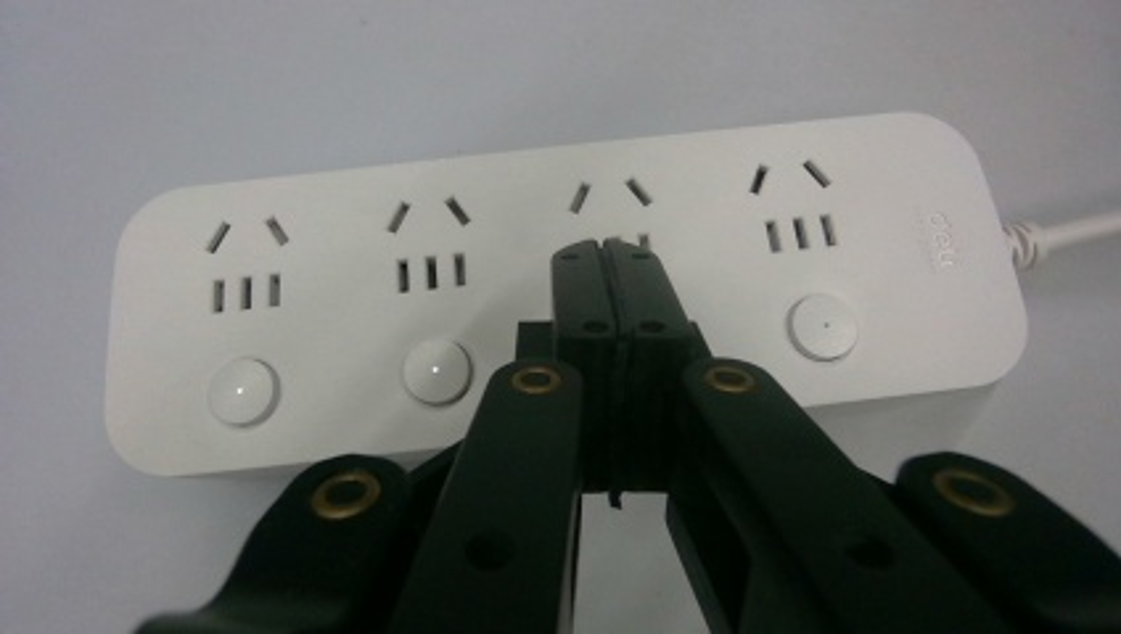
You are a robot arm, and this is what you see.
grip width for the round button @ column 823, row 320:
0.6 in.
